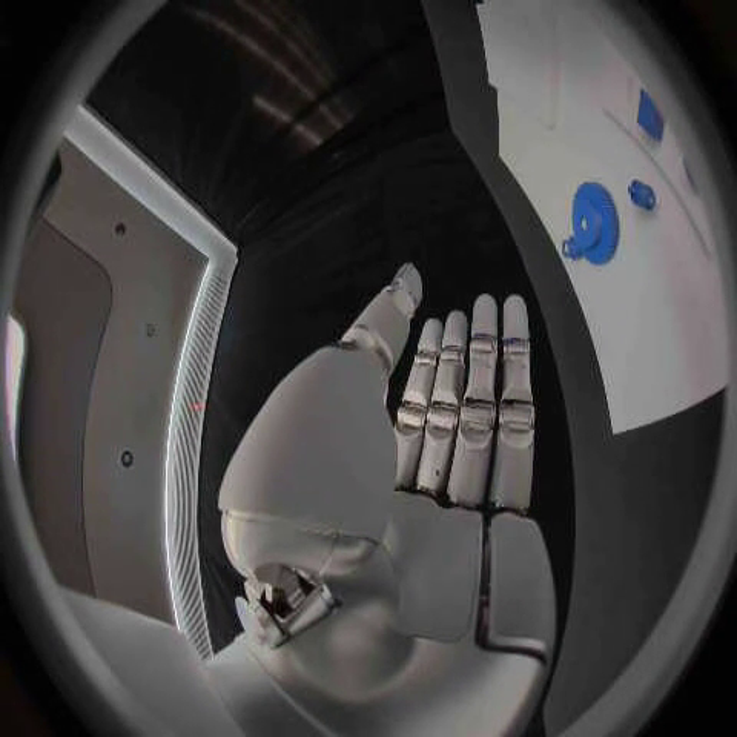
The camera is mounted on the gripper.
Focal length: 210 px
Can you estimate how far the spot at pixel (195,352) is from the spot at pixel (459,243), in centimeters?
About 178.3 cm apart.
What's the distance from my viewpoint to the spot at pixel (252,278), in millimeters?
I'd estimate 1268 mm.
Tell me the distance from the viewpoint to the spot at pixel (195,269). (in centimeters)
122.7 cm from the camera.
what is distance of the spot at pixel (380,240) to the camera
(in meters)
Looks like 0.848 m.
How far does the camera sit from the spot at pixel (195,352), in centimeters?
Its depth is about 124.8 cm.
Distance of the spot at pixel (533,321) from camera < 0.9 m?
Yes.
